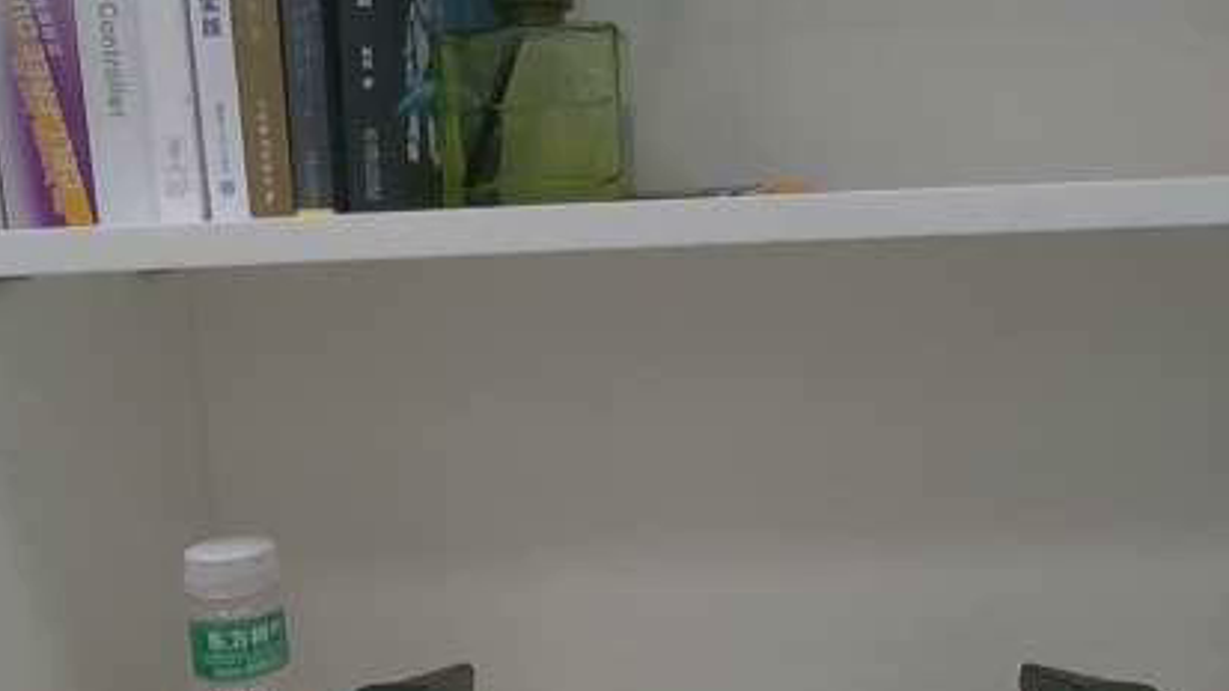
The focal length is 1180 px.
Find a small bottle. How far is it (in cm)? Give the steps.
Pixel: (230, 579)
Edges: (193, 651), (288, 653)
Span in pixels = √((288 − 193)² + (653 − 651)²) = 95 px
Real span ≈ 4.0 cm
Depth = focal length × real span / span in pixels = 1180 × 4.0 / 95 = 49.7 cm
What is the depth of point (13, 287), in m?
0.530
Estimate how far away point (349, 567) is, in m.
0.733
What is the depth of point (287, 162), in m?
0.511
